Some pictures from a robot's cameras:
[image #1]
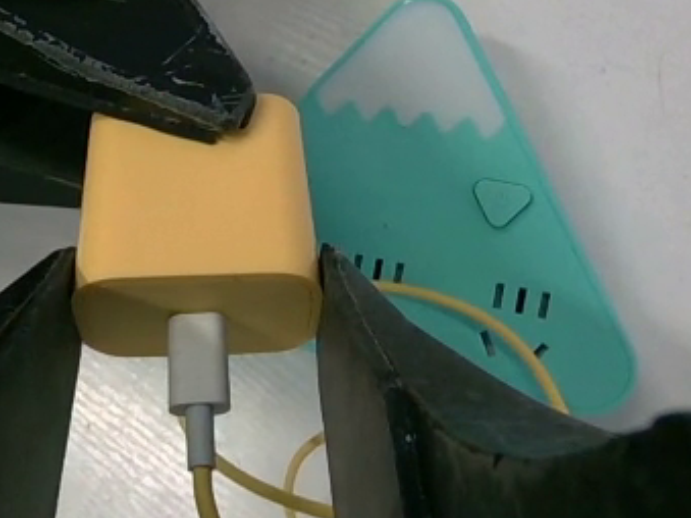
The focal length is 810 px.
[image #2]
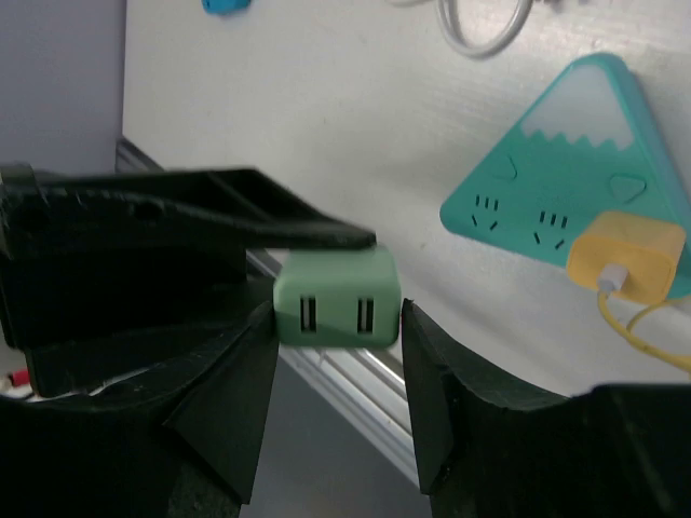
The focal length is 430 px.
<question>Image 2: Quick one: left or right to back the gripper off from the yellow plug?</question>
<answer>Left.</answer>
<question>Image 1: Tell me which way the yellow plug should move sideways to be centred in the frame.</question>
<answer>Right.</answer>
